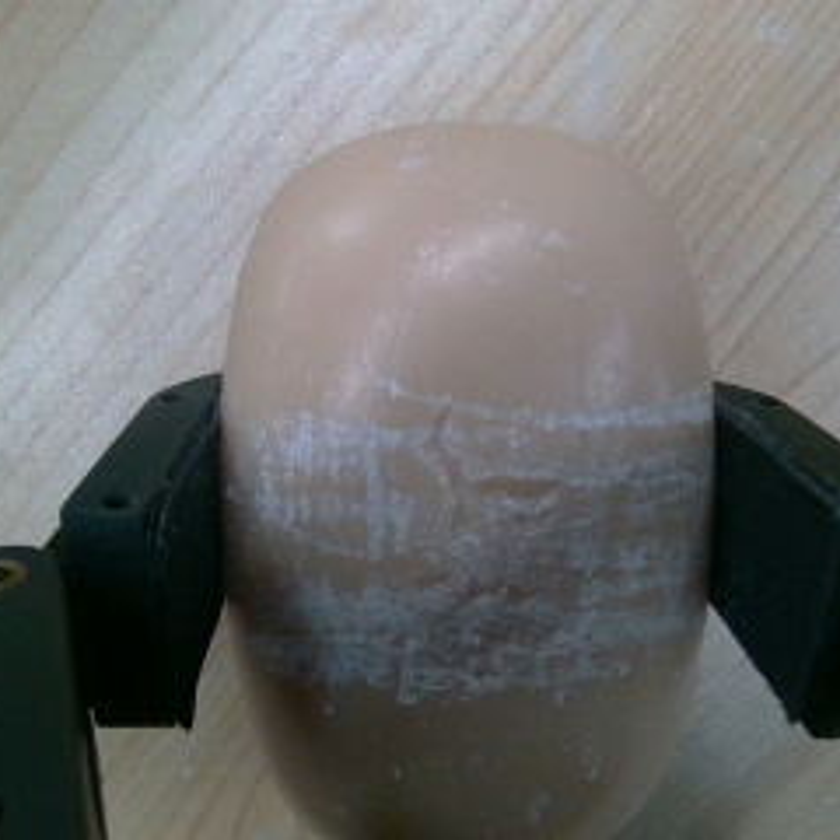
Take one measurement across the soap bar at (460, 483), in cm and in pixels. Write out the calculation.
Real size: about 4.7 cm
Edge pixels: (225, 483), (708, 483)
Size in the image = 708 - 225 = 483 px
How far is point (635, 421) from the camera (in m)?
0.07
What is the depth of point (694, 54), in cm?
10.9
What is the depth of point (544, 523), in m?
0.07
